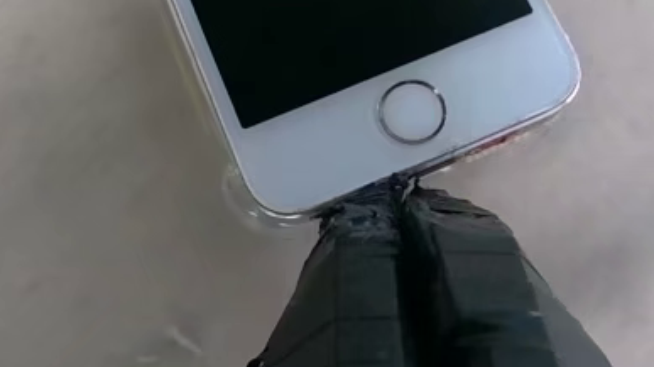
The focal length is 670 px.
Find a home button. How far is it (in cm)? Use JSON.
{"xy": [411, 110], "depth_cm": 10.3}
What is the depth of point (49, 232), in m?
0.108
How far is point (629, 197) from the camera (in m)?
0.116
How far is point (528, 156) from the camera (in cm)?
11.6
